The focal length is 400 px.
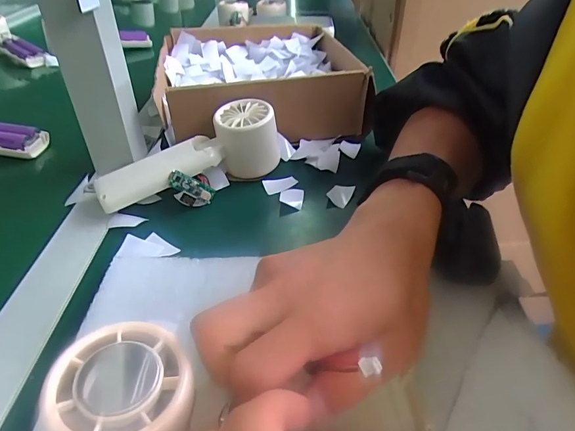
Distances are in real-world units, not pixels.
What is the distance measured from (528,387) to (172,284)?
217 millimetres

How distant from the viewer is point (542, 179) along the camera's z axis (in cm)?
23.7

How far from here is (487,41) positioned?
1.039ft

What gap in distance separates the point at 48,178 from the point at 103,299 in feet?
0.814

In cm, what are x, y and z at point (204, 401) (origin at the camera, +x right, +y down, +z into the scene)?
(-3.7, 8.3, 18.1)

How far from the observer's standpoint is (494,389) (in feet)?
0.708

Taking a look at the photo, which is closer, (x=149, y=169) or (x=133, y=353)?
(x=133, y=353)

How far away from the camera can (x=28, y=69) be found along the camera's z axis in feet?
2.107

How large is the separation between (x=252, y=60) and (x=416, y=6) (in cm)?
31.3

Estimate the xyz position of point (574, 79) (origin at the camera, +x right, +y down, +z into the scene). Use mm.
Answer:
(155, -73, 218)

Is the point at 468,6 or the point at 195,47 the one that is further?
the point at 468,6

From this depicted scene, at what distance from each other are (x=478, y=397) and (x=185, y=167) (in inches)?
10.58

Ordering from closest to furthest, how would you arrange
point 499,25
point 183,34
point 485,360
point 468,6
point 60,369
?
1. point 60,369
2. point 485,360
3. point 499,25
4. point 183,34
5. point 468,6

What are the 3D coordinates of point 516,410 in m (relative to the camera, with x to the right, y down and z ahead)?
(0.116, 0.099, 0.205)

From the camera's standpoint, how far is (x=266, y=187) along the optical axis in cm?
37.5

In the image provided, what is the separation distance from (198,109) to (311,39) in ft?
0.796

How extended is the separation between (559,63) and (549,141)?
0.148 ft

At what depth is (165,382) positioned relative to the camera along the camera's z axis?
0.536 ft

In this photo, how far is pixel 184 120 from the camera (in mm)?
397

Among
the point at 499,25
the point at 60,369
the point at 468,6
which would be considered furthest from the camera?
the point at 468,6

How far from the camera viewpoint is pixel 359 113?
0.448 meters

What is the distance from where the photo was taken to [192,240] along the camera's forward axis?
0.317m

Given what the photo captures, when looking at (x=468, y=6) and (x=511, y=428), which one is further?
(x=468, y=6)
